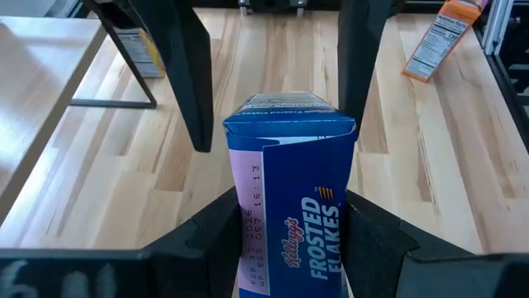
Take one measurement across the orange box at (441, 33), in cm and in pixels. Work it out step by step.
True span ≈ 4.1 cm
Edges: (430, 26), (456, 44)
Span in the image = √((456 - 430)² + (44 - 26)²) = 32 px
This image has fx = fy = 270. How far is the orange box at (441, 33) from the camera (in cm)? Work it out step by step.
Distance from the camera = focal length × true span / span in the image = 270 × 4.1 / 32 = 34.6 cm
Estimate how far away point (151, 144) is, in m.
0.377
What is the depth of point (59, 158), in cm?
36.9
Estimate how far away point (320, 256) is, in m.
0.088
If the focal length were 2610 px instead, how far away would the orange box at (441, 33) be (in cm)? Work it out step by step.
Distance from the camera = focal length × true span / span in the image = 2610 × 4.1 / 32 = 334.4 cm
